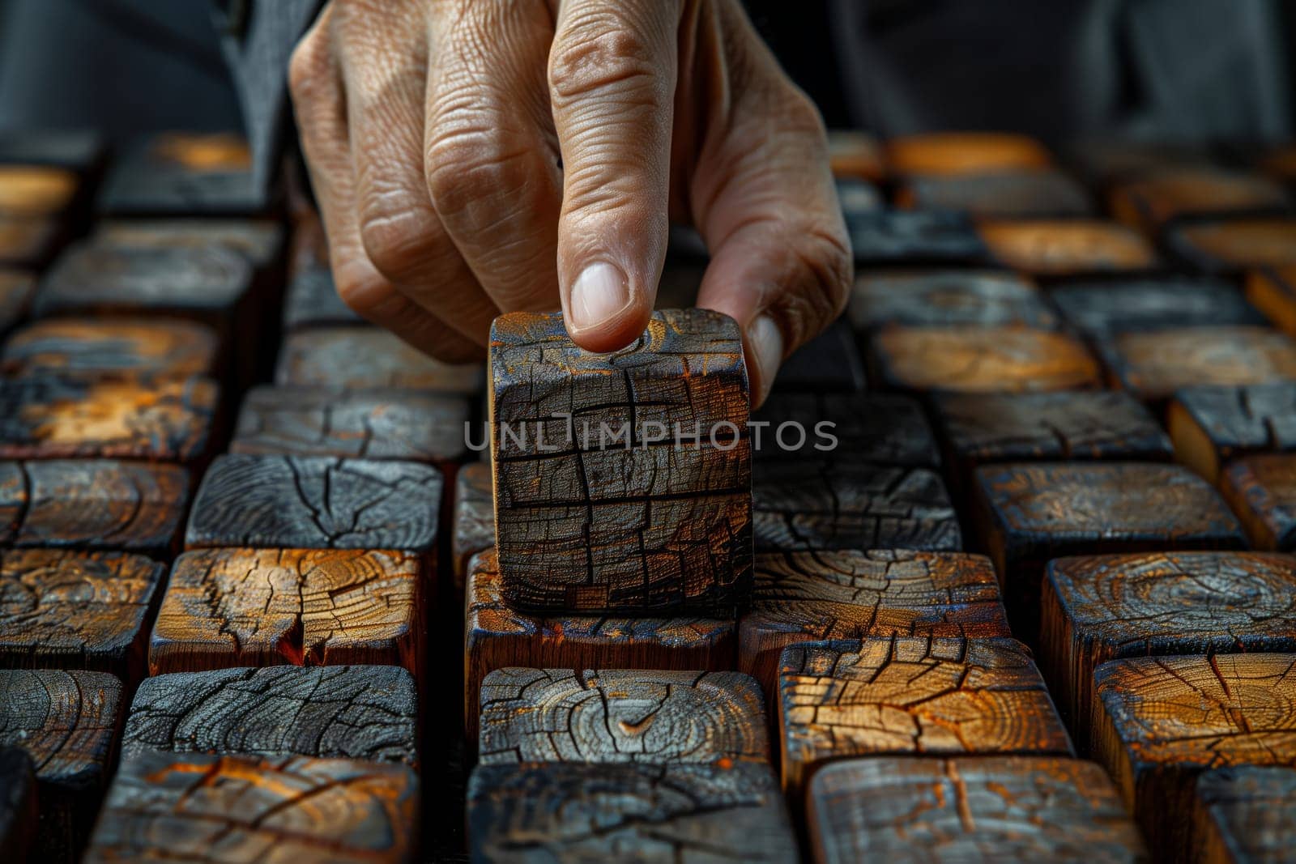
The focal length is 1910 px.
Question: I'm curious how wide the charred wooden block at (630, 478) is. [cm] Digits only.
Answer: 4.2

